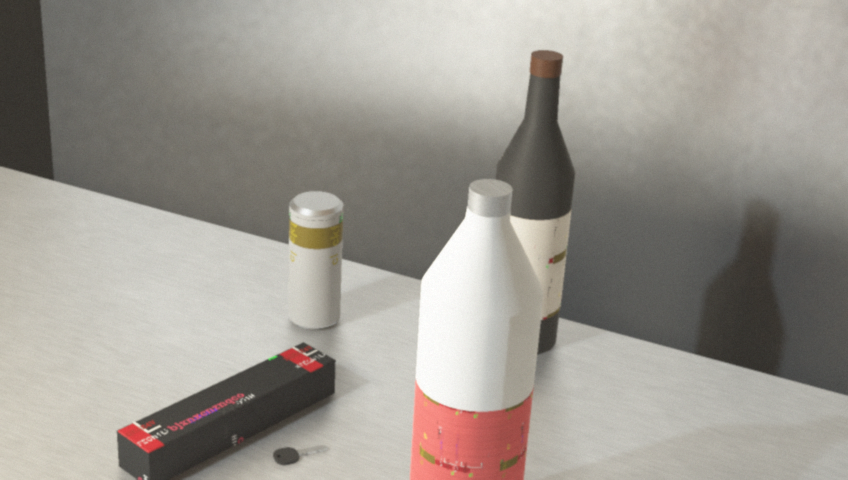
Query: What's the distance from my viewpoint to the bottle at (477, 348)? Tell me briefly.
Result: That's 93 cm.
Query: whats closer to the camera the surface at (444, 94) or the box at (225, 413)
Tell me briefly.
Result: That would be the box at (225, 413).
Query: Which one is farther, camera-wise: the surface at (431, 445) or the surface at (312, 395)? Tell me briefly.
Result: The more distant is the surface at (312, 395).
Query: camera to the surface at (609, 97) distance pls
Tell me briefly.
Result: Its depth is about 155 cm.
